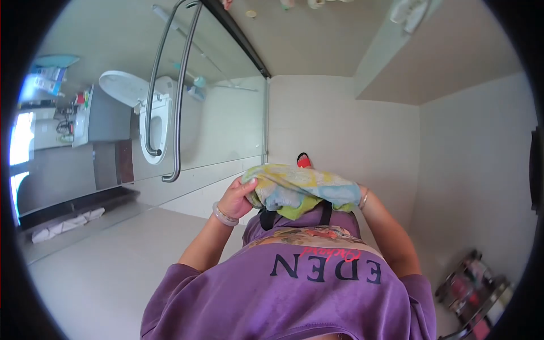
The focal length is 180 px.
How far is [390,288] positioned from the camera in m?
0.137

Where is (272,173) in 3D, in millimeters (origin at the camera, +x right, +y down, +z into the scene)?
(-8, 7, 343)

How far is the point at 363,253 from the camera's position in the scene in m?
0.181

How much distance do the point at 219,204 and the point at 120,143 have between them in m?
2.002

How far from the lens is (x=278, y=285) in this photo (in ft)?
0.503

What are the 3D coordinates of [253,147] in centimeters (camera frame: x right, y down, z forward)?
(-16.2, -15.8, 122.2)

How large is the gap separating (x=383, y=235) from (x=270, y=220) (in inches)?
10.33

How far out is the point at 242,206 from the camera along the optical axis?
354mm

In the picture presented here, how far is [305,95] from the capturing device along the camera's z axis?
3.672ft

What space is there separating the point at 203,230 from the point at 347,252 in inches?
11.49

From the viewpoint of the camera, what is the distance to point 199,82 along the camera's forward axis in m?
1.047

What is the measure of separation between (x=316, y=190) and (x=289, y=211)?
0.074m

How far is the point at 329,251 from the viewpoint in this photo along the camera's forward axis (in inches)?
7.47

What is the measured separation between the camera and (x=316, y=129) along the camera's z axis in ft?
3.778

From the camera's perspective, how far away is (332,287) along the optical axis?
14.9cm

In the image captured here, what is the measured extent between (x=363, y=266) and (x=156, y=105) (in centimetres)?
126.4

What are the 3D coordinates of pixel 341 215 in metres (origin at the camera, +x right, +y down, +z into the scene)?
(0.153, 0.108, 0.387)
